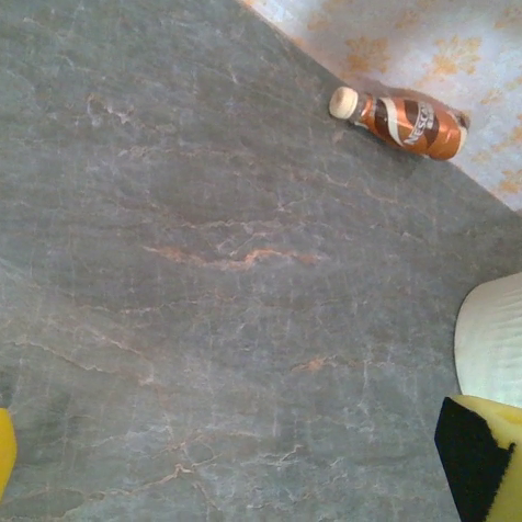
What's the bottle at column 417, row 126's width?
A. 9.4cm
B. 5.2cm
B
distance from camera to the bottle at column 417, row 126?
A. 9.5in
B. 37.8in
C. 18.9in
C
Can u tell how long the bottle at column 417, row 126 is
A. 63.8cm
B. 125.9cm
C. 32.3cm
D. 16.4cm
D
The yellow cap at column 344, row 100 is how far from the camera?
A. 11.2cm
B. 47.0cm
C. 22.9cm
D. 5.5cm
B
